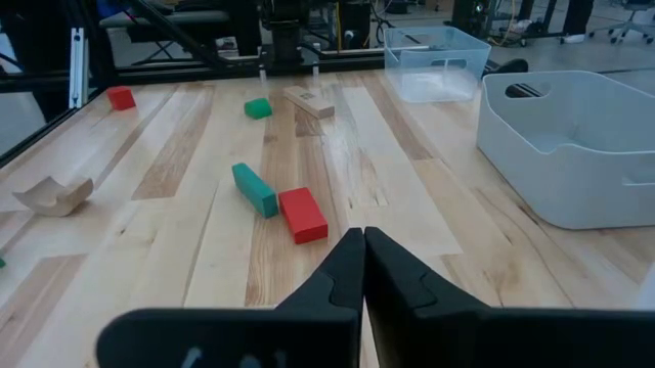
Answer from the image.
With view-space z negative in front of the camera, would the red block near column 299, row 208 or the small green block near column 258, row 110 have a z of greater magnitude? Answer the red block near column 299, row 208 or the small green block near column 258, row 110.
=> The small green block.
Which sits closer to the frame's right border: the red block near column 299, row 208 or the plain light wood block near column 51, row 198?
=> The red block.
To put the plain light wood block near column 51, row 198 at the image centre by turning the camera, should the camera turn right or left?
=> Left.
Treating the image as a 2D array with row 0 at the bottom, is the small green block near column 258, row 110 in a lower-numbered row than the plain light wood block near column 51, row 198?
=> No.
